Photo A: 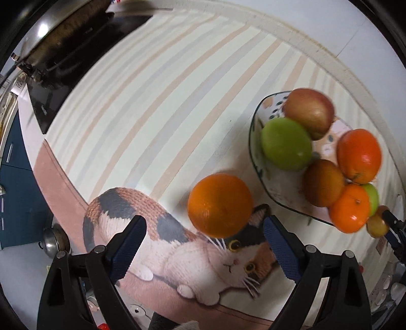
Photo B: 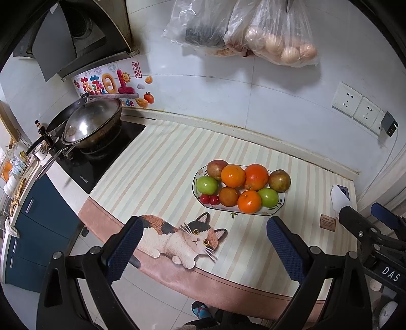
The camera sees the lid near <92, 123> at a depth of 0.450 meters.
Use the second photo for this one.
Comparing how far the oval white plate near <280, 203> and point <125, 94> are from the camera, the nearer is the oval white plate near <280, 203>.
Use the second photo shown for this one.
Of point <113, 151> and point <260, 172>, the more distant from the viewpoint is point <113, 151>.
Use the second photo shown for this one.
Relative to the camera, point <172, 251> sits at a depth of 0.363 meters.
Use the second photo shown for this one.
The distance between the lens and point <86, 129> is 0.437 meters.
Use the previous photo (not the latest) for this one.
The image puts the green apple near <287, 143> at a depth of 0.128 meters.
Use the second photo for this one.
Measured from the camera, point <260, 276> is 0.309 meters away.
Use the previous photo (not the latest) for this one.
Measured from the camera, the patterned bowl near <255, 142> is 0.159 meters away.
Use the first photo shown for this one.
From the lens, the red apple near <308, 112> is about 0.128 meters away.
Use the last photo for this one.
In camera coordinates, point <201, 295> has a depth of 0.291 meters.
